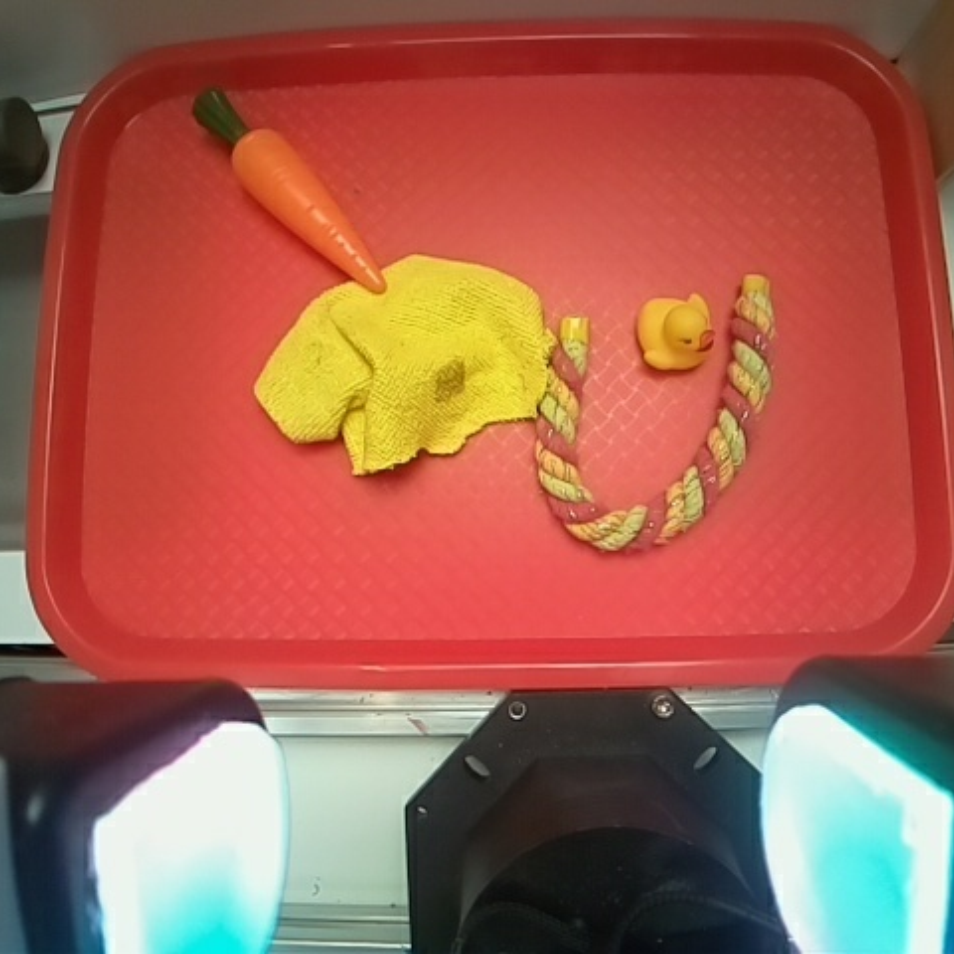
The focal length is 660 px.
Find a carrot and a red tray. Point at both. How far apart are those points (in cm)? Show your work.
Carrot: pixel (301, 201), depth ≈ 28.5 cm
Red tray: pixel (491, 595), depth ≈ 28.0 cm
Gap in the image plane ≈ 19.2 cm
Depth gap = 28.5 - 28.0 = 0.5 cm
Distance = √(gap in the image plane² + depth gap²) = √(19.2² + 0.5²) = 19.2 cm
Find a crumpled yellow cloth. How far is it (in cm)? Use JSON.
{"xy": [408, 366], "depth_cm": 27.0}
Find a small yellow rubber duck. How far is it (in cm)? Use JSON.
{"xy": [672, 328], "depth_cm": 27.3}
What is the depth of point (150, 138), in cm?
30.8
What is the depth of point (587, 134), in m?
0.30
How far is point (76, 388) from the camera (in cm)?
29.3
